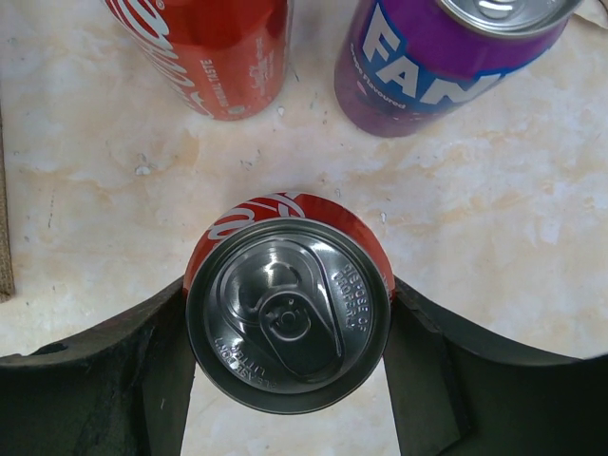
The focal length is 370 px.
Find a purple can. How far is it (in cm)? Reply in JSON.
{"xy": [416, 59], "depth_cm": 11.9}
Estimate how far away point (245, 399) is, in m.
0.10
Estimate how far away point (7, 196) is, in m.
0.20
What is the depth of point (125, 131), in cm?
20.5
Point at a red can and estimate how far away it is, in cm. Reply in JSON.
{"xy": [315, 208], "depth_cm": 10.4}
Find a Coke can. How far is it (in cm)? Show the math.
Position in the image: (290, 280)
Edges: (272, 411), (301, 194)
Apparent size = √((301 - 272)² + (411 - 194)²) = 219 px
Real size ≈ 6.0 cm
Distance from the camera = focal length × real size / apparent size = 370 × 6.0 / 219 = 10.1 cm
